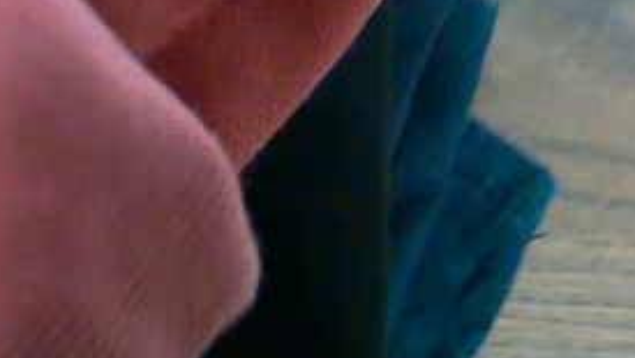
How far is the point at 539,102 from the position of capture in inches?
8.44

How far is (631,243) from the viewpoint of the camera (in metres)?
0.214

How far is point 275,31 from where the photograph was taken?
0.107m

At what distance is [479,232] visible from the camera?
16.5 cm

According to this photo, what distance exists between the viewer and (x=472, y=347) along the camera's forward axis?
6.30 inches

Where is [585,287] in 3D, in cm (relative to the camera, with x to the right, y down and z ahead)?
(6.7, 2.8, 21.1)

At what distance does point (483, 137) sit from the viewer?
17.0 centimetres

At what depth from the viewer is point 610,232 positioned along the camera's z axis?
213 millimetres

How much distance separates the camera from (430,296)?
16.0cm

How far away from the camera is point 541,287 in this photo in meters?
0.210

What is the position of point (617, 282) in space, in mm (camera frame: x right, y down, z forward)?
(75, 26, 212)

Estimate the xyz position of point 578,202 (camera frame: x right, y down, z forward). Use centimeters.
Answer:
(6.7, 0.6, 21.3)
